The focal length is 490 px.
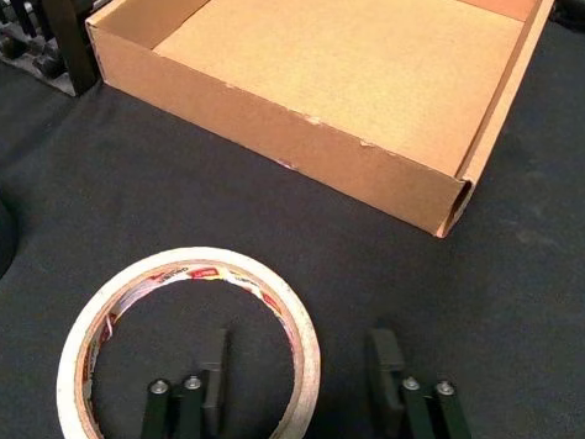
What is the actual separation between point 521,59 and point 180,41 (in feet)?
0.622

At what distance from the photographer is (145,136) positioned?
0.245 meters

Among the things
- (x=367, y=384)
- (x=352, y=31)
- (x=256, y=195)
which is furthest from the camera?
(x=352, y=31)

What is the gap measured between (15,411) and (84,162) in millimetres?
115

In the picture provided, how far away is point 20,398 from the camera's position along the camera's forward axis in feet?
0.560

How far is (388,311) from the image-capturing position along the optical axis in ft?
0.648

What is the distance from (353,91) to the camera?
0.270 m

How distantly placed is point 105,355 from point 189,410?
0.168ft

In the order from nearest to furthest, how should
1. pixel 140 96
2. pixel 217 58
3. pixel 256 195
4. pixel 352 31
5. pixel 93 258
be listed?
pixel 93 258
pixel 256 195
pixel 140 96
pixel 217 58
pixel 352 31

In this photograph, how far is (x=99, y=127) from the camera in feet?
0.810

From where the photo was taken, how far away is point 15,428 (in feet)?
0.542

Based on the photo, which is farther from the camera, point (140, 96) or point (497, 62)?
point (497, 62)

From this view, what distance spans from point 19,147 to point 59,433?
0.142 metres

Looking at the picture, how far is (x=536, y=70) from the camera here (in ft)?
0.955

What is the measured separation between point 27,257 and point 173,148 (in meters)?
0.083

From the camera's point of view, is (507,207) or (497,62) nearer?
(507,207)

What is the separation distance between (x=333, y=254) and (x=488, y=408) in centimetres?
8.2

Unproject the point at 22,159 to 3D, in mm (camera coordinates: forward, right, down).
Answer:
(232, -132, -29)

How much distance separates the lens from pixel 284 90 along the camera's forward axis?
26.8 cm

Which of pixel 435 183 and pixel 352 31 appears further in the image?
pixel 352 31

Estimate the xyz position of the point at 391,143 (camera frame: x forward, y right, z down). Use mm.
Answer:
(249, 51, -39)

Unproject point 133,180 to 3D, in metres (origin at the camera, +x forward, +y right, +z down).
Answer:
(0.228, -0.075, -0.019)

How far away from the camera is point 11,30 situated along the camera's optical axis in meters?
0.257
